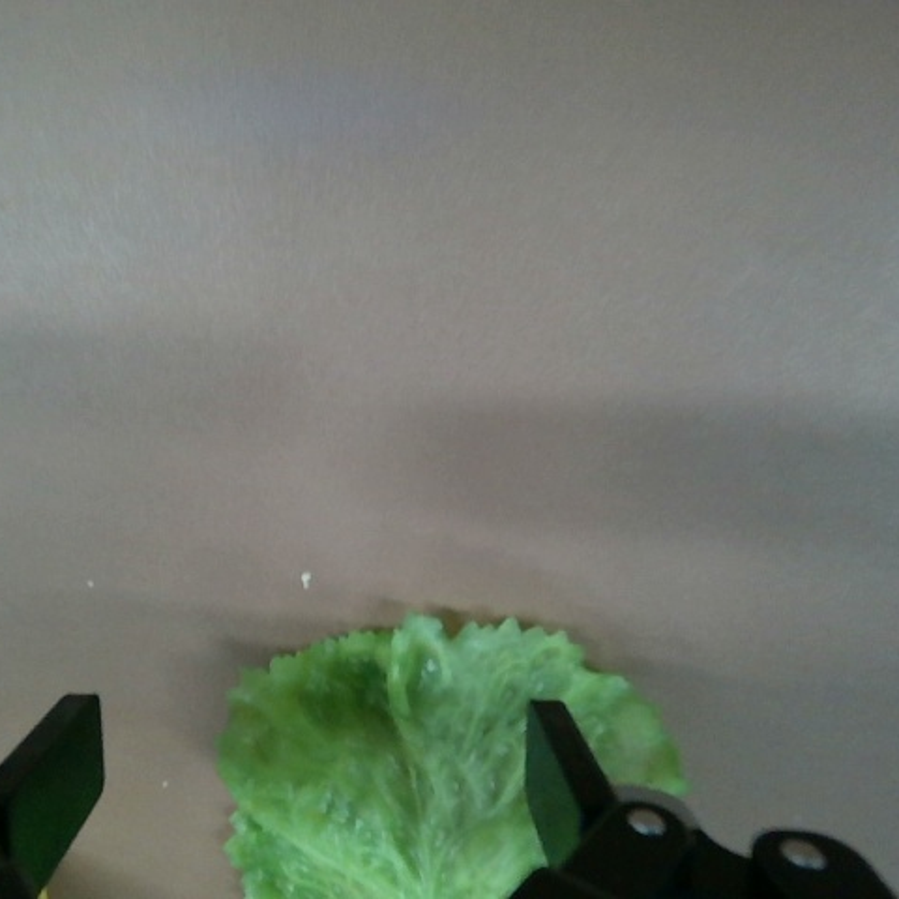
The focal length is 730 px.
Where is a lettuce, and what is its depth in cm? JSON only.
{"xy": [369, 753], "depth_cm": 17.8}
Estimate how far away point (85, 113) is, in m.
0.180
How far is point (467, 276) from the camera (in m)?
0.175
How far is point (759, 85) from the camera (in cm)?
16.2
